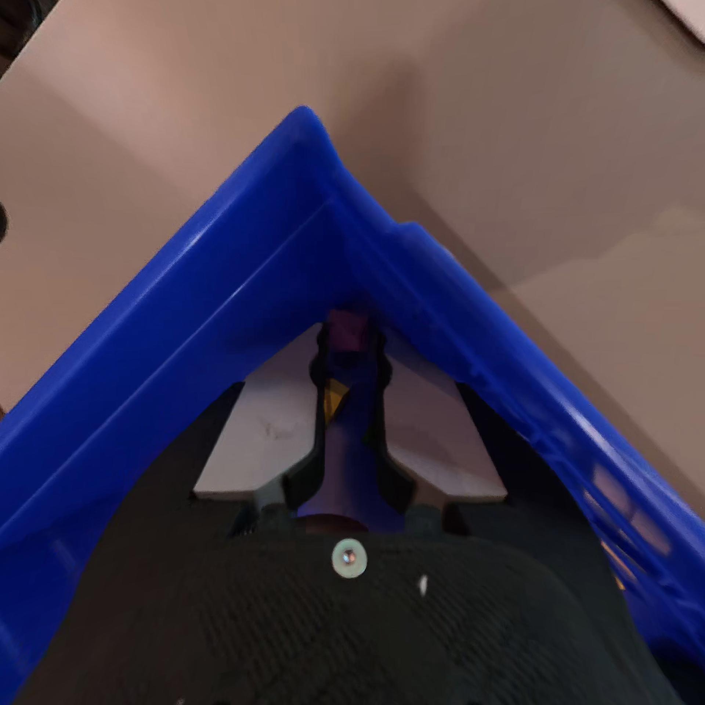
How far is the point at <683, 582> from where the picture was taken, in centimeters? No need to be exact. Tell me briefly.
I'd estimate 7 centimetres.
The point at <446, 500> closer than the point at <596, 154>? Yes or no?
Yes.
What's the depth to the point at <552, 245>, in centimeters? No need to be exact. Tell me briefly.
Depth: 15 centimetres.
What's the distance to the point at <2, 559> from the camera position, in centimeters? No need to be exact. Tell me briefly.
13 centimetres from the camera.
Depth of the point at <179, 213> from the viewer, in centimeters? No need to be exact. Tell me briefly.
About 18 centimetres.
